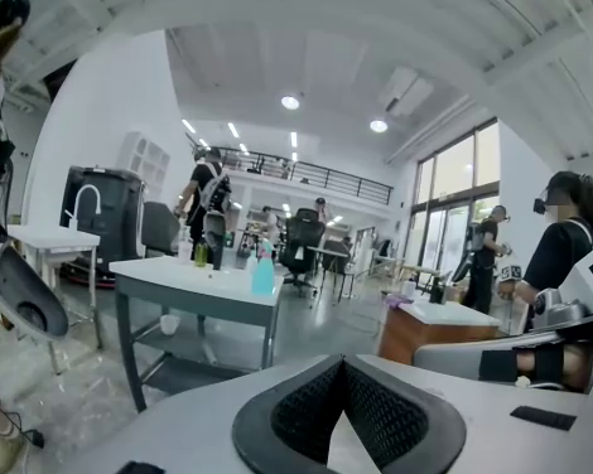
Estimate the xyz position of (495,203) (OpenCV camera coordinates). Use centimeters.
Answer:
(372.9, -80.4, 247.6)

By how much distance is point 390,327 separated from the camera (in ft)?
3.034

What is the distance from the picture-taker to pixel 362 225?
6.783m

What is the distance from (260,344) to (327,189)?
6082 millimetres

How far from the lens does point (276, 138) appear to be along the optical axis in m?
6.708

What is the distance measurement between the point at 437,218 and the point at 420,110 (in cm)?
314.6

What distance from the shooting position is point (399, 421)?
0.161ft

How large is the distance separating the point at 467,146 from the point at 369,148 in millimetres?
3398

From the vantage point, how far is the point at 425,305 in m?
0.863

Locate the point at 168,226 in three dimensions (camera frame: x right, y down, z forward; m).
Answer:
(-1.121, -0.114, 1.597)

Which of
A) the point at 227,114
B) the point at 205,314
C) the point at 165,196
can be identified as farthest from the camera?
the point at 227,114

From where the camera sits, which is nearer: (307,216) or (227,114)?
(307,216)

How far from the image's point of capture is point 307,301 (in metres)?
2.188

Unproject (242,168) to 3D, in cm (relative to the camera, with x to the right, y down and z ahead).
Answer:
(-196.2, -247.8, 691.4)

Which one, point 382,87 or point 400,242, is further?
point 400,242

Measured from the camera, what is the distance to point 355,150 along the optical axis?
21.174 feet

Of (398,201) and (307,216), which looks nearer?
(307,216)

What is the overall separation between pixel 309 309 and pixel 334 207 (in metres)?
5.090

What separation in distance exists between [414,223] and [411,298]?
5387 millimetres

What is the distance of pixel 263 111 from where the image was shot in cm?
605.6

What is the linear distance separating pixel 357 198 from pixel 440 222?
2930 mm

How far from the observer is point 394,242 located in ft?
18.647

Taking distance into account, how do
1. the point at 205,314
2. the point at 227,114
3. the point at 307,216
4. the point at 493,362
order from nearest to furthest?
the point at 493,362
the point at 205,314
the point at 307,216
the point at 227,114
